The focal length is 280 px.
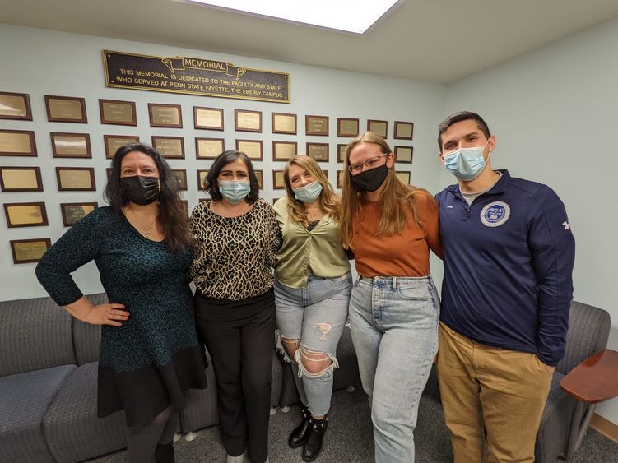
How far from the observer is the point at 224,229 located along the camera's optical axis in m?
1.34

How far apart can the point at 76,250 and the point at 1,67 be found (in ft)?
4.82

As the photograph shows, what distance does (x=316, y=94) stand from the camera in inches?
90.7

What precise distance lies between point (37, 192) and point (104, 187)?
36cm

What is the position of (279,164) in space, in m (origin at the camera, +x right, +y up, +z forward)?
(-0.24, 0.56, 2.32)

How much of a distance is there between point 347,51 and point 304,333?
190cm

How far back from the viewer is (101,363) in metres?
1.18

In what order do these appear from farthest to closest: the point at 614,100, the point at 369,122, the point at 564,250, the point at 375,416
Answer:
the point at 369,122
the point at 614,100
the point at 375,416
the point at 564,250

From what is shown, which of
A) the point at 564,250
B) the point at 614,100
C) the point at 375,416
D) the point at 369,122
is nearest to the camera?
the point at 564,250

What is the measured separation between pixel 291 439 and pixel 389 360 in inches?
36.6

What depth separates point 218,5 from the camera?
1389 millimetres

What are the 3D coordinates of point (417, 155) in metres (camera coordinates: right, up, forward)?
(1.06, 0.74, 2.75)

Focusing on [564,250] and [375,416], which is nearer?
[564,250]

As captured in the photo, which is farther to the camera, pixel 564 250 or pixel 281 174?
pixel 281 174

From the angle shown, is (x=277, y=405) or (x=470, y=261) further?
(x=277, y=405)

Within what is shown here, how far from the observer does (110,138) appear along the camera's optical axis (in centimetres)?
189

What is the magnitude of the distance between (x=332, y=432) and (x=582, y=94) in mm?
2627

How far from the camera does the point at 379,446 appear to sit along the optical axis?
3.94 ft

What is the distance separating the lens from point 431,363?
123cm

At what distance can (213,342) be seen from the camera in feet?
4.49

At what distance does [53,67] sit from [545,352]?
294cm

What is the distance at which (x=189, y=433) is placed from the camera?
1711 mm

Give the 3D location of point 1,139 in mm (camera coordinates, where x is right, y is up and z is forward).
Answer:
(-1843, 552, 1687)
